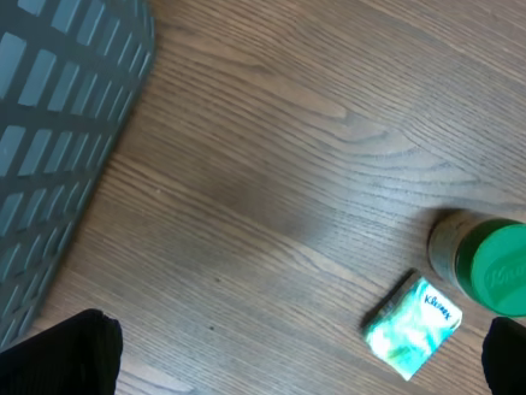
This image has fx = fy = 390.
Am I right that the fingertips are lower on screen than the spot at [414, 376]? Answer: no
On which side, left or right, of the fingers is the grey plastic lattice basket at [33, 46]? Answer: left
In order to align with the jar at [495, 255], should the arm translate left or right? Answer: right
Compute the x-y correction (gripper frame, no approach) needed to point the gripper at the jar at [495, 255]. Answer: right by 13.4 cm; down by 8.0 cm
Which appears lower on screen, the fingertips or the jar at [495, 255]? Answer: the fingertips
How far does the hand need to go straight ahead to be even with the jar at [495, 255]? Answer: 14.8 cm
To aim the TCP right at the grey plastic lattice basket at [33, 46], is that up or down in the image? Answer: up
